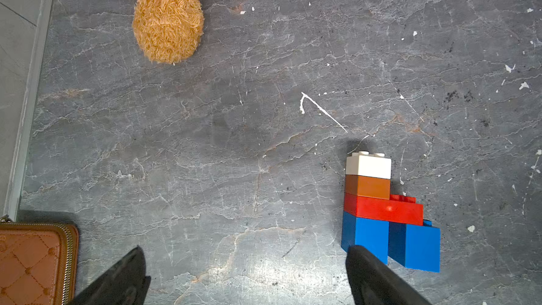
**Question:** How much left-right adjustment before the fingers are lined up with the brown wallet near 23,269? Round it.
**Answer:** 9 in left.

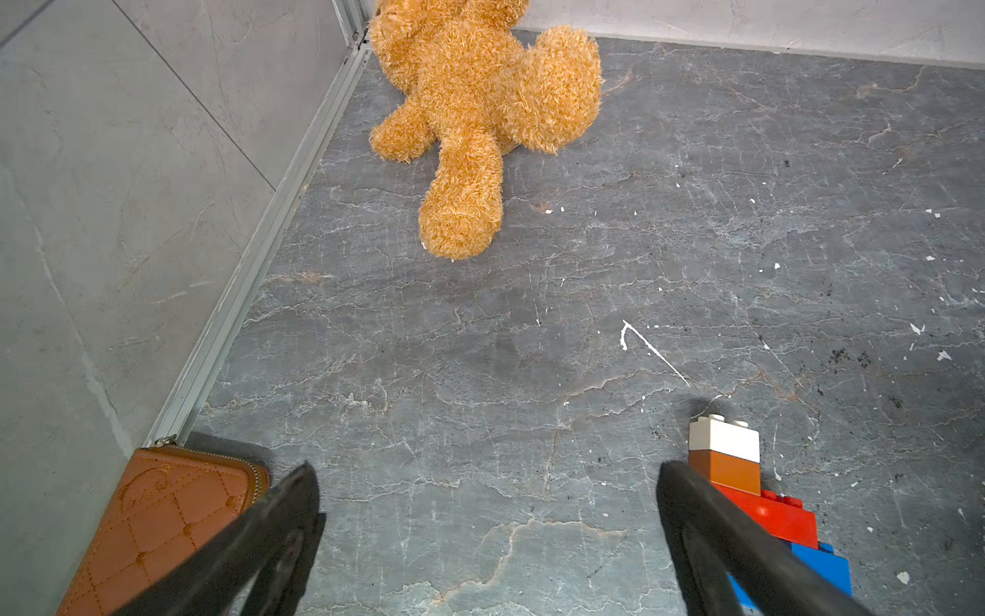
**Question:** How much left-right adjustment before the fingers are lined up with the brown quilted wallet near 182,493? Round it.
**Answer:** 9 in left.

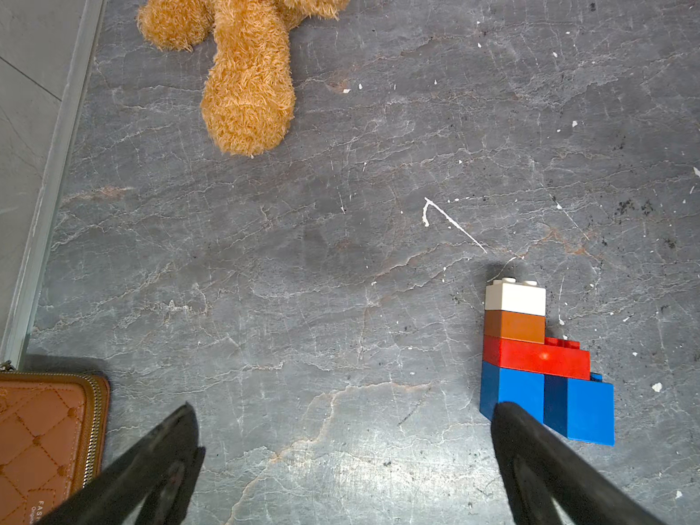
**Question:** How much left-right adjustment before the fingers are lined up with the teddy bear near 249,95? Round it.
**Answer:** 3 in left.

